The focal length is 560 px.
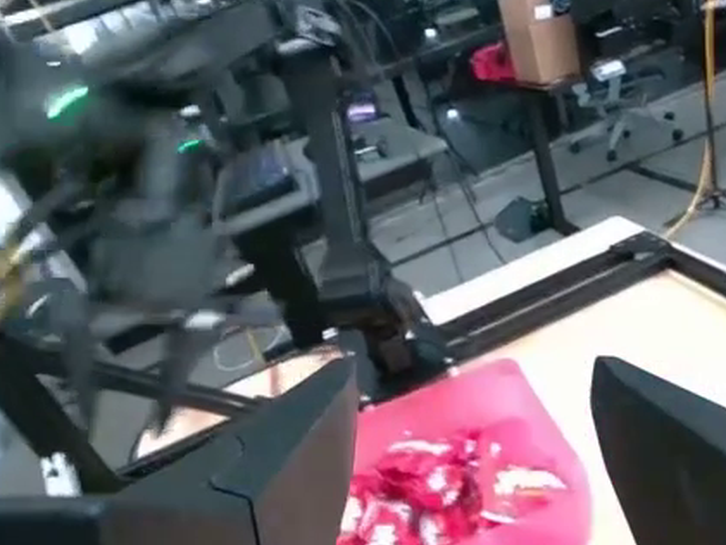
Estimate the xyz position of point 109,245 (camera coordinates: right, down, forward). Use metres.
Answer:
(-0.151, -0.016, 0.357)

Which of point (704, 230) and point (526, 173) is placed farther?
point (526, 173)

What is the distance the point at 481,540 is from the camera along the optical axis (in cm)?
37.9

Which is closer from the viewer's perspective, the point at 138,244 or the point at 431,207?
the point at 138,244

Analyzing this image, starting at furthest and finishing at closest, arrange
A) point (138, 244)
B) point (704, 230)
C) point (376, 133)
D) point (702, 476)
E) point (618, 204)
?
point (618, 204), point (704, 230), point (376, 133), point (138, 244), point (702, 476)

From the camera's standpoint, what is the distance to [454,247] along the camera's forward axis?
3.048 metres

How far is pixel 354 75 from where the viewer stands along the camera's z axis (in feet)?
1.988

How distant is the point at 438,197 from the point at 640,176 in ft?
4.314

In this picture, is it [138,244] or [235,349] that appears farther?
[235,349]

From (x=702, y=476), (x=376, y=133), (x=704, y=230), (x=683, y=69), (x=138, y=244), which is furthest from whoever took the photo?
(x=683, y=69)

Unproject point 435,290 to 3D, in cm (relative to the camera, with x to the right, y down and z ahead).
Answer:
(35.8, 8.8, 269.2)

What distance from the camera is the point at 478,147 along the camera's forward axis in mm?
3749

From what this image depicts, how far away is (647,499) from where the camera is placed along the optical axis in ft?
0.259

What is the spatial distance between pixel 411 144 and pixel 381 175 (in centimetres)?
10.1

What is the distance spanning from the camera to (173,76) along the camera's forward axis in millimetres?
379

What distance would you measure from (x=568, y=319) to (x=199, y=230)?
0.469 m

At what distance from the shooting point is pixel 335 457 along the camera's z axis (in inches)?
3.42

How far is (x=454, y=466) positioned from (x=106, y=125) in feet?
1.191

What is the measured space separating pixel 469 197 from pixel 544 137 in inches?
38.74

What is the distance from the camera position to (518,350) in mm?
648

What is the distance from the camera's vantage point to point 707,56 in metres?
2.176

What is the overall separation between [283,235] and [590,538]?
0.776 m

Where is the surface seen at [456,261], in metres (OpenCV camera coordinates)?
(0.494, -0.059, 2.897)
